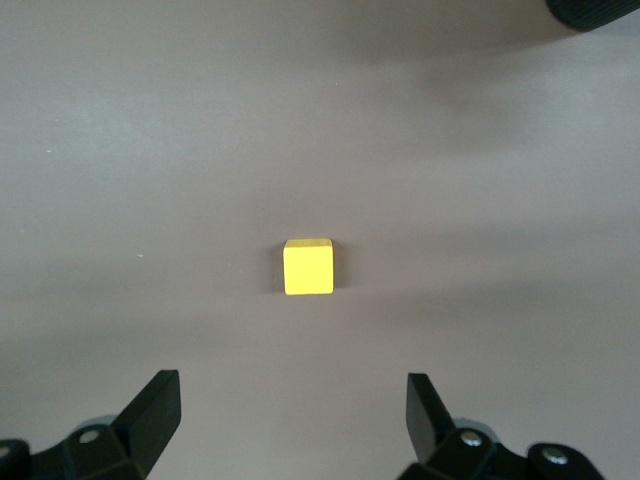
Can the hand, opened 4.2 inches, get around the yellow block? (yes/no)
Answer: Yes.
At what distance from the camera does the black ribbed cylinder appear? Answer in a sentence.
Answer: It's about 14.3 inches away.
Work out how far the yellow block at <307, 257> is from the black ribbed cylinder at <583, 15>. Tell me briefly.
Answer: Roughly 13.8 inches in a straight line.
